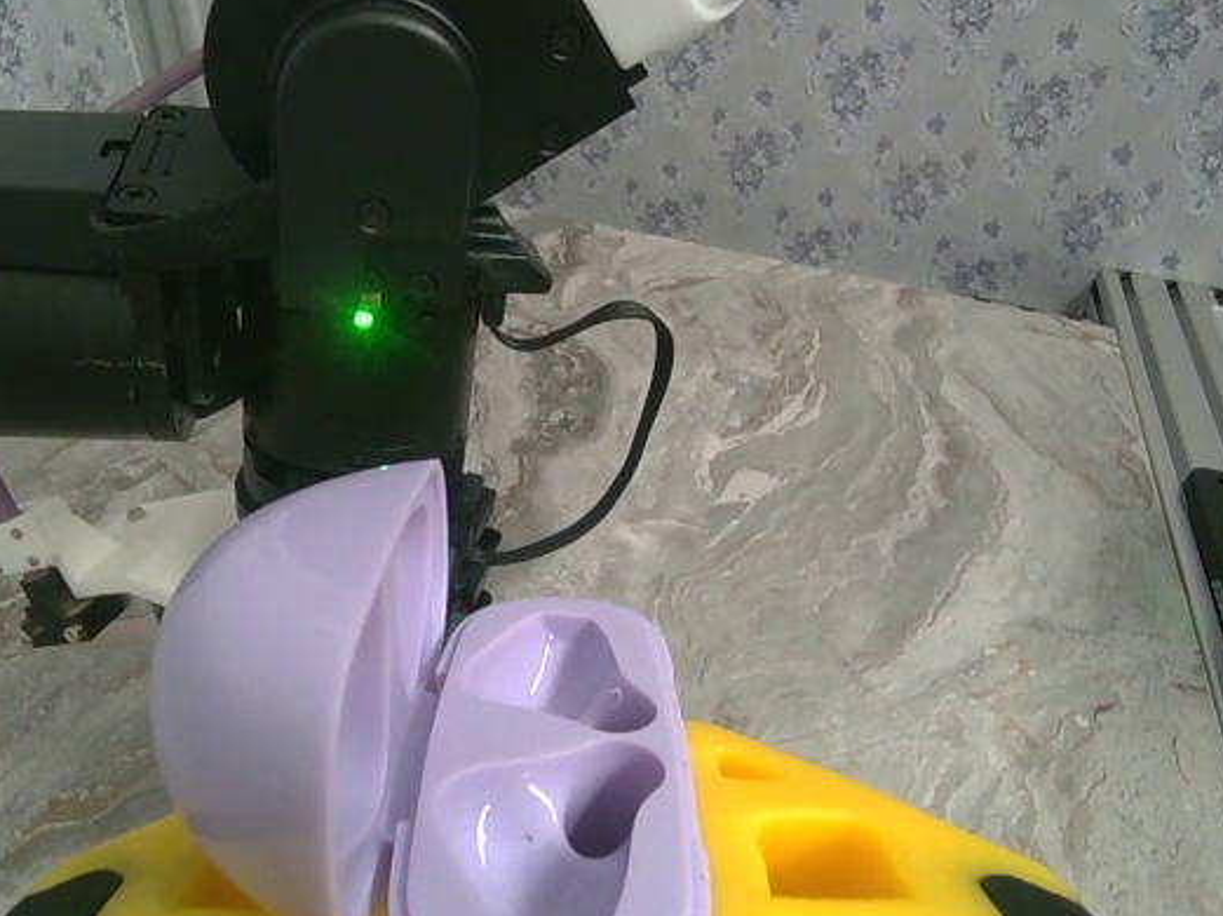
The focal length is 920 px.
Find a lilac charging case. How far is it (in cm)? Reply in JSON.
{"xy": [503, 771], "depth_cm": 6.7}
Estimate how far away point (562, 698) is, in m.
0.083
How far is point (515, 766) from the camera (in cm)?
6.7
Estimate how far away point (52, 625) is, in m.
0.262
